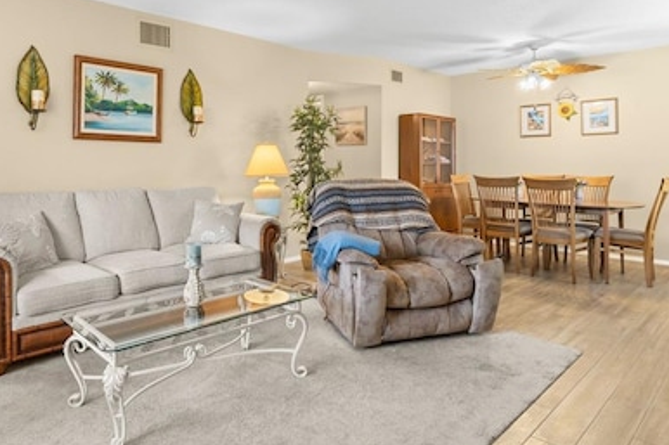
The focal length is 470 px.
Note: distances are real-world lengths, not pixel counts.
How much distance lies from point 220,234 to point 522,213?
3.36 meters

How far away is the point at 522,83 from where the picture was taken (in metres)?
5.07

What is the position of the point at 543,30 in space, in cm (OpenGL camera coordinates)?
(205, 193, -478)

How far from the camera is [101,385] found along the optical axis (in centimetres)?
250

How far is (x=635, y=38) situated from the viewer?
17.1 ft

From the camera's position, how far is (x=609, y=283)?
4.84m

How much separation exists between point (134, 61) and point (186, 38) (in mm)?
577

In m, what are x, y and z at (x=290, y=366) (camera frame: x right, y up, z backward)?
(-0.27, -0.79, -2.77)

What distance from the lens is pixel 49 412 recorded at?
2.19 meters

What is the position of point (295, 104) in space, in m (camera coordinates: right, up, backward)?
(-0.46, 1.36, -5.28)

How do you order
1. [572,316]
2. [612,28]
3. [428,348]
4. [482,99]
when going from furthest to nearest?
[482,99], [612,28], [572,316], [428,348]

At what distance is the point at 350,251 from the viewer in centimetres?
307

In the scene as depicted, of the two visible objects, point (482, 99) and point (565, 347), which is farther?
point (482, 99)

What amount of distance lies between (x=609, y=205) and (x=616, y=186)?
154 centimetres

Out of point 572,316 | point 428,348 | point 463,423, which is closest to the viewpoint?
point 463,423

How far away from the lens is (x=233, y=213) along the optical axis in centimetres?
384

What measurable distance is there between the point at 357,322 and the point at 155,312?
3.90ft

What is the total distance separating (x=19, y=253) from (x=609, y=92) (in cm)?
644

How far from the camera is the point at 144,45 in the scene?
153 inches

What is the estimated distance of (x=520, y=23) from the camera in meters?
4.51

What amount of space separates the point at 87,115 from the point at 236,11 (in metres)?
1.55

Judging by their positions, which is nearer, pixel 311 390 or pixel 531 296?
pixel 311 390

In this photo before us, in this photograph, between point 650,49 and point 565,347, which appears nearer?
point 565,347
